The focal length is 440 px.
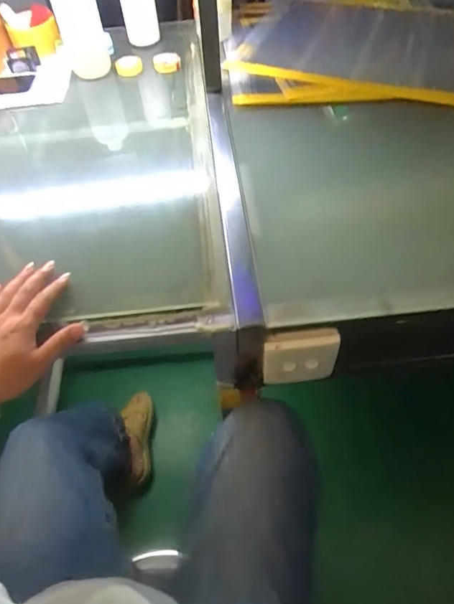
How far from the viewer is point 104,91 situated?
805 mm

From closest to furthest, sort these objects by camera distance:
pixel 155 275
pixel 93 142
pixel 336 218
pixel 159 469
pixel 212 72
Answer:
pixel 336 218
pixel 93 142
pixel 212 72
pixel 155 275
pixel 159 469

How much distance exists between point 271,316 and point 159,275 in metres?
0.531

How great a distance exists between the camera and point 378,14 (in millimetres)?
949

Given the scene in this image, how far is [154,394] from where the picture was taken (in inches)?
50.57

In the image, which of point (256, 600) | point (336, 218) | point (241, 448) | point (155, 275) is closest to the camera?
point (256, 600)

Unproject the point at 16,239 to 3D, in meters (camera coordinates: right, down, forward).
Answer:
(-0.463, -0.138, 0.954)

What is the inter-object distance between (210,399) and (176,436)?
138 mm

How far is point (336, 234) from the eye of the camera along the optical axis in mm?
635

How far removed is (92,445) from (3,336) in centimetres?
45.4

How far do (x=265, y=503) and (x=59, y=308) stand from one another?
0.324 m

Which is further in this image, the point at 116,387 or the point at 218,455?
the point at 116,387

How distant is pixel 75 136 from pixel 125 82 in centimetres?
18.9

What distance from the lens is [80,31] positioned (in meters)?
0.772

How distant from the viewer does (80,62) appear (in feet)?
2.687

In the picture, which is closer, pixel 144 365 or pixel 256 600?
pixel 256 600

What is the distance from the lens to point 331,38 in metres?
0.882

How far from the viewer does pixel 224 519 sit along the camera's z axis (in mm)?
514

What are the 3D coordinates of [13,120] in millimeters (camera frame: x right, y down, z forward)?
(-417, -355, 839)

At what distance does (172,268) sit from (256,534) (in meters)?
0.590

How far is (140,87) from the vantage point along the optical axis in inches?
32.38

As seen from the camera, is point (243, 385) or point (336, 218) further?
point (336, 218)

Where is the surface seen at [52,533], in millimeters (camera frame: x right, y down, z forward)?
(-219, 290, 560)
